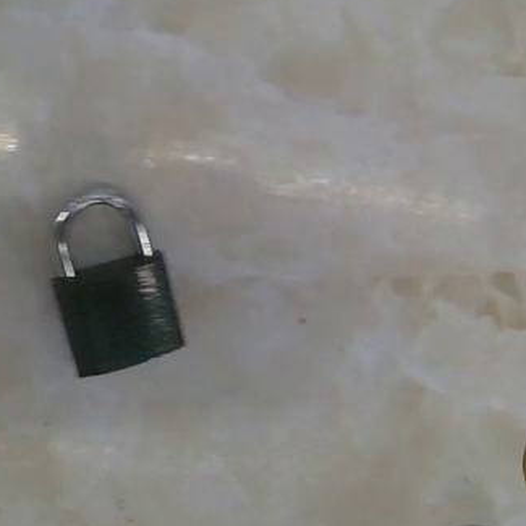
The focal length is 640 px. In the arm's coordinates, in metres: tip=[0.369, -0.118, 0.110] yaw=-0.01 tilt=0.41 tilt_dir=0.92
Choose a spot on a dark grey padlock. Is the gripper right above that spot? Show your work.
Dark grey padlock: pixel (115, 305)
Spot straight below the gripper: (131, 286)
Gap right in the image ≈ -0.004 m
Gap up in the image ≈ -0.004 m
Image right, in the arm's axes = (cos(yaw), sin(yaw)) = (cos(-0.01), sin(-0.01)) = (1.000, -0.010)
Image up, in the arm's axes = (-sin(yaw), cos(yaw)) = (0.010, 1.000)
Move = gap right * image right + gap up * image up = -0.004 * (1.000, -0.010) + (-0.004) * (0.010, 1.000) = (-0.004, -0.004) m
New position = tip + move = (0.369, -0.118) + (-0.004, -0.004) = (0.365, -0.122) m
Length of the move = sqrt((-0.004)^2 + (-0.004)^2) = 0.006 m
Lined up (within 0.02 m)? 0.006 < 0.02, so yes
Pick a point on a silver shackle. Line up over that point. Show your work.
Silver shackle: pixel (102, 195)
Spot straight below the gripper: (131, 286)
Gap right in the image ≈ -0.006 m
Gap up in the image ≈ 0.025 m
Image right, in the arm's axes = (cos(yaw), sin(yaw)) = (cos(-0.01), sin(-0.01)) = (1.000, -0.010)
Image up, in the arm's axes = (-sin(yaw), cos(yaw)) = (0.010, 1.000)
Move = gap right * image right + gap up * image up = -0.006 * (1.000, -0.010) + 0.025 * (0.010, 1.000) = (-0.006, 0.025) m
New position = tip + move = (0.369, -0.118) + (-0.006, 0.025) = (0.363, -0.093) m
Length of the move = sqrt((-0.006)^2 + 0.025^2) = 0.026 m
Lined up already (within 0.02 m)? 0.026 >= 0.02, so no
